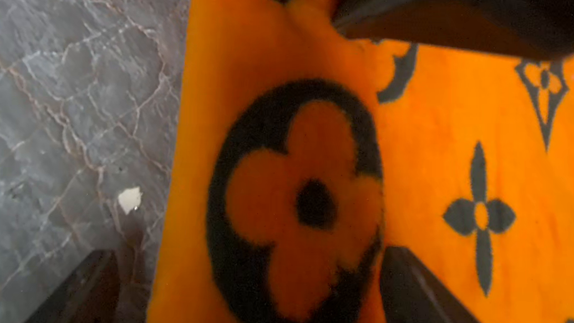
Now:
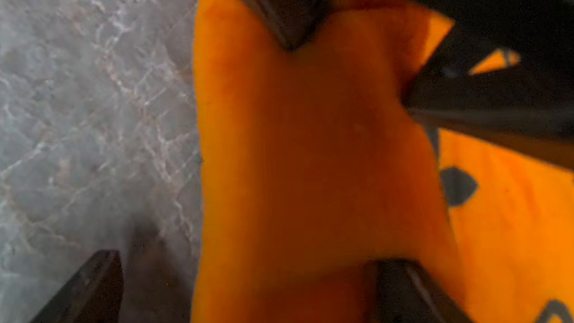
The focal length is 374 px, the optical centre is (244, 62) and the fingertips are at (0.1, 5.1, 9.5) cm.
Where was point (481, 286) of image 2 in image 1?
[517, 304]
